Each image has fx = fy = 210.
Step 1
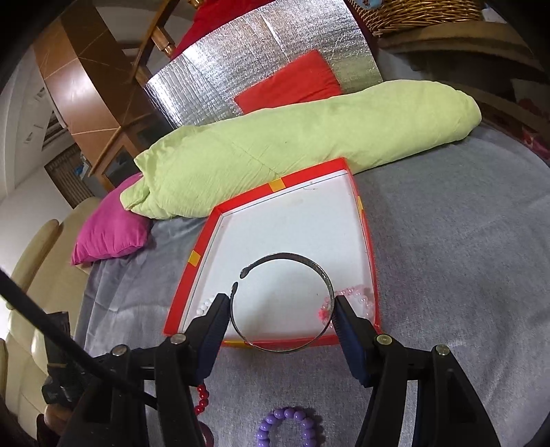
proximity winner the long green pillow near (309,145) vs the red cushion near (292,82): The long green pillow.
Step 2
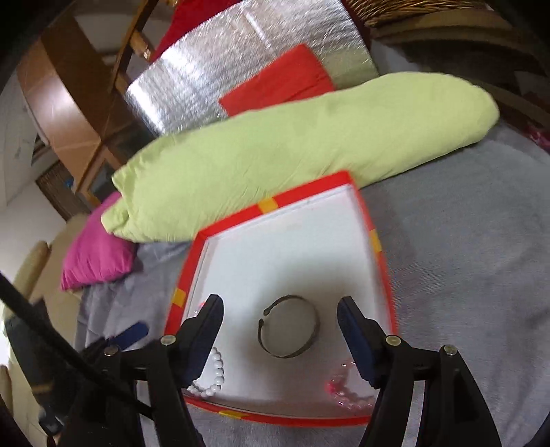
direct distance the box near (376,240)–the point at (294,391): 142 mm.
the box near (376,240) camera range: 163 mm.
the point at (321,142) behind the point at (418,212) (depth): 49 mm.
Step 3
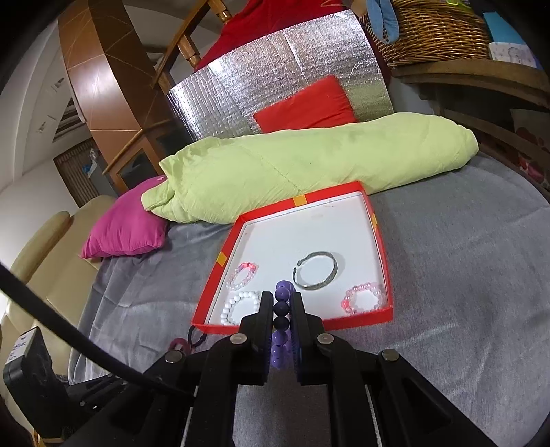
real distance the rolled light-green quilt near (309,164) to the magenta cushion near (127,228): 586 mm.
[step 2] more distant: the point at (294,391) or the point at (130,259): The point at (130,259).
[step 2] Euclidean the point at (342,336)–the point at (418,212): 154 mm.
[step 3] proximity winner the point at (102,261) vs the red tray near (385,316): The red tray near (385,316).
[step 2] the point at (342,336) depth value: 153 mm.
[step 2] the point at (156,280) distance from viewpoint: 413 mm.
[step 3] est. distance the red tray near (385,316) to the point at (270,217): 312 mm.
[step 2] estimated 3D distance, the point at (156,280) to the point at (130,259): 137 mm.
